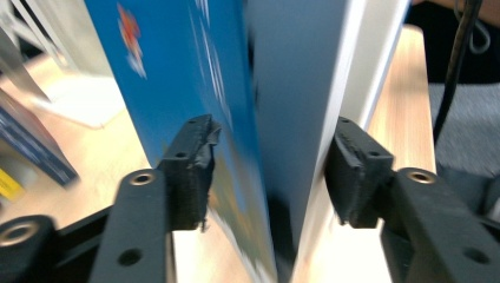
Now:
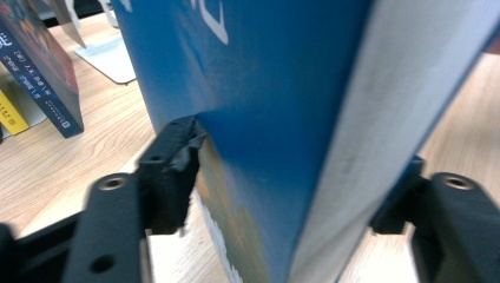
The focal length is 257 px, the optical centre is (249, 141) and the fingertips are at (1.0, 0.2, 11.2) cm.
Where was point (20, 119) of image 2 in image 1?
[14, 183]
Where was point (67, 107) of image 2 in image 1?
[58, 158]
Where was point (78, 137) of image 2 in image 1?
[76, 184]
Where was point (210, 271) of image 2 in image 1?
[224, 268]
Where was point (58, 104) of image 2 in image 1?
[51, 157]
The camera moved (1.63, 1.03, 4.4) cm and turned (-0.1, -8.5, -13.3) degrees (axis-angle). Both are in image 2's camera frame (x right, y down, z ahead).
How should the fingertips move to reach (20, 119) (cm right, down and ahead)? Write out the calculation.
Match in image 1: (14, 183)
Lens distortion: small
Corrected for the turn = (14, 183) rotated by (0.1, 8.5, 13.3) degrees = (73, 133)
Parallax in x = 73 − 20 = 53 px
Pixels from centre = 73 − 249 = -176 px
Depth = (focal length × move right − pixels from centre × move ahead) ÷ parallax = (257 × 1.63 − (-176) × 4.4) ÷ 53 = (418.91 − (-774.4)) ÷ 53 = 1193.31 ÷ 53 = 22.5 cm
Right of the camera ≈ -20.3 cm
Down from the camera ≈ -2.0 cm
Offset = (right, down, depth) − fingertips = (-20.3, -2.0, 22.5) − (1.0, 0.2, 11.2) = (-21.3, -2.2, 11.3) cm
Between the fingers? no
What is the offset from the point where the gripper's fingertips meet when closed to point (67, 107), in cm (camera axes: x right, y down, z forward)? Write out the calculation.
Match in image 1: (58, 158)
Lens distortion: small
Corrected for the turn = (58, 158) rotated by (0.1, 8.5, 13.3) degrees = (113, 120)
Parallax in x = 113 − 67 = 46 px
Pixels from centre = 113 − 249 = -136 px
Depth = (focal length × move right − pixels from centre × move ahead) ÷ parallax = (257 × 1.63 − (-136) × 4.4) ÷ 46 = (418.91 − (-598.4)) ÷ 46 = 1017.31 ÷ 46 = 22.1 cm
Right of the camera ≈ -15.8 cm
Down from the camera ≈ -3.0 cm
Offset = (right, down, depth) − fingertips = (-15.8, -3.0, 22.1) − (1.0, 0.2, 11.2) = (-16.8, -3.2, 10.9) cm
Between the fingers? no
